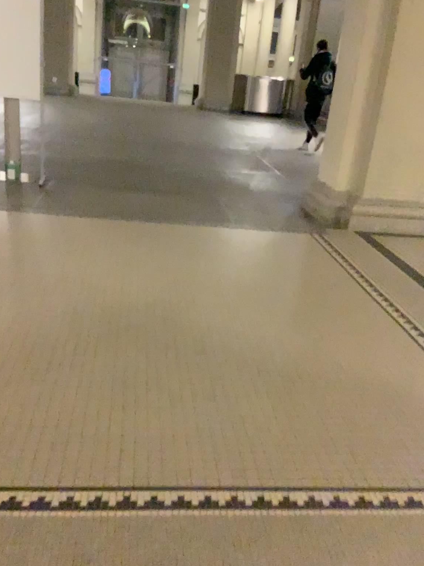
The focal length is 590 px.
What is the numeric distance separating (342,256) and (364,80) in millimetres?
1608

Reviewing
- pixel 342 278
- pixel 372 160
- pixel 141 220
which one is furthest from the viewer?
pixel 372 160

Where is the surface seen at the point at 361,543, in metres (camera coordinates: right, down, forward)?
(0.42, 0.73, 1.64)

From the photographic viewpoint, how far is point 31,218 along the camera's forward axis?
171 inches

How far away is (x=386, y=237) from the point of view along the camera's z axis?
196 inches

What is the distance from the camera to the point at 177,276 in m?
3.52

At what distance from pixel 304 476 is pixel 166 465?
17.5 inches

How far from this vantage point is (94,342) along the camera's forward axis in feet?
8.63

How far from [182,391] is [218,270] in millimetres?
1476

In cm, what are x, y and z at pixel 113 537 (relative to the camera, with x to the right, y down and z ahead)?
(-26, 68, 157)

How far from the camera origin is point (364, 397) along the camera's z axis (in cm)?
241

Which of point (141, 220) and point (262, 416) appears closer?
point (262, 416)

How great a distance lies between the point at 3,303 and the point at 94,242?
1.12 meters

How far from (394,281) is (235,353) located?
1.66 m

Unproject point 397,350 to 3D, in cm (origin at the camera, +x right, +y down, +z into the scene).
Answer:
(90, 33, 287)

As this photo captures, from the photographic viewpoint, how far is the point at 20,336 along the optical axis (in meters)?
2.60

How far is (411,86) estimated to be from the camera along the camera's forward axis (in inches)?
189

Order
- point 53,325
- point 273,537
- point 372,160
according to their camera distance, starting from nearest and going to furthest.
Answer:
1. point 273,537
2. point 53,325
3. point 372,160

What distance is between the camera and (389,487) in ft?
6.16

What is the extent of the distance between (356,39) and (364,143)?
0.84 m

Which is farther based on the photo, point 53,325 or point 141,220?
point 141,220

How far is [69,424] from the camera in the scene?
6.64 ft
